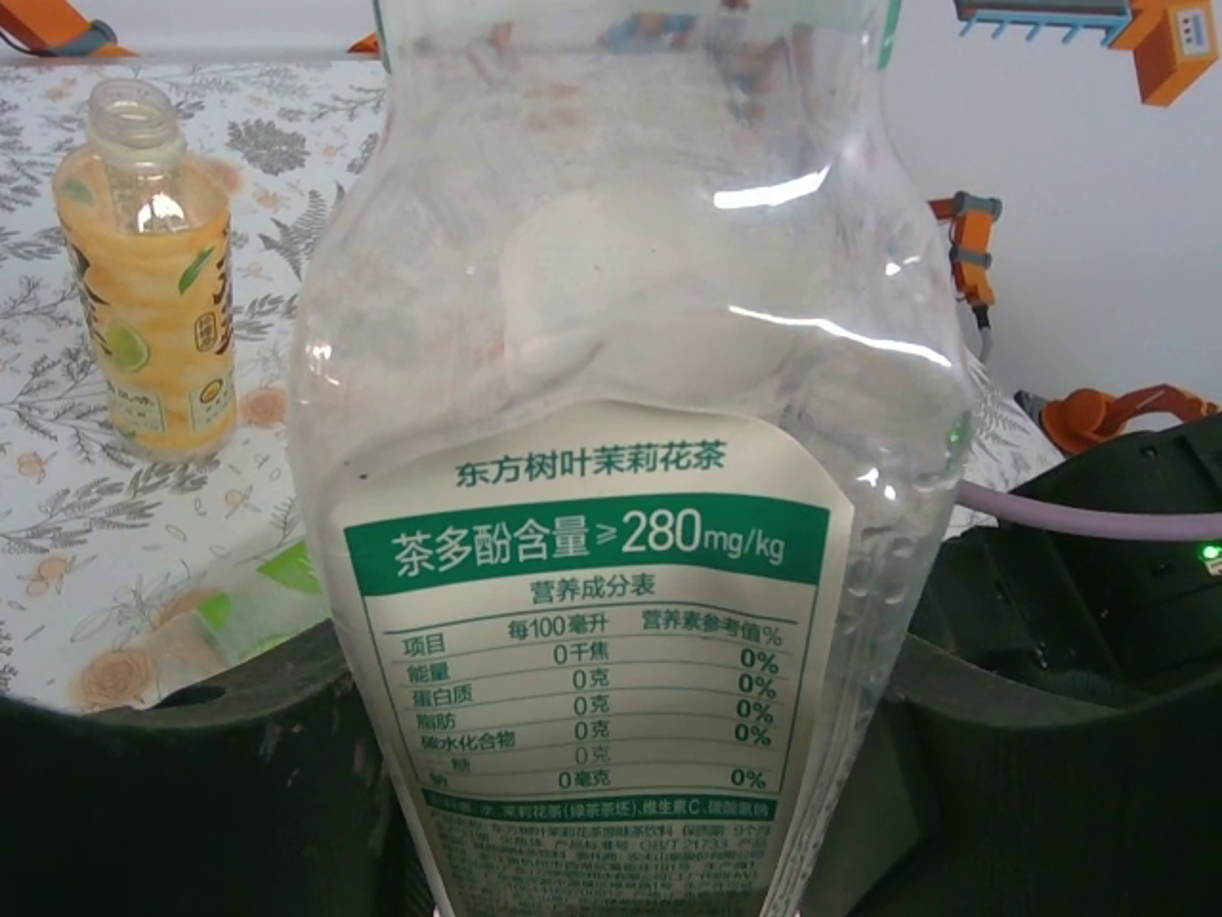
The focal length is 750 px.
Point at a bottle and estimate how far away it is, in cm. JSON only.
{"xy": [142, 205], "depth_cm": 28.6}
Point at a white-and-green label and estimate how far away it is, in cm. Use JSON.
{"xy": [600, 587], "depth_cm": 7.3}
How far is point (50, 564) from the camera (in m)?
0.37
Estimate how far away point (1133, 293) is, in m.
0.71
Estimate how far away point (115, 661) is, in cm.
35.9
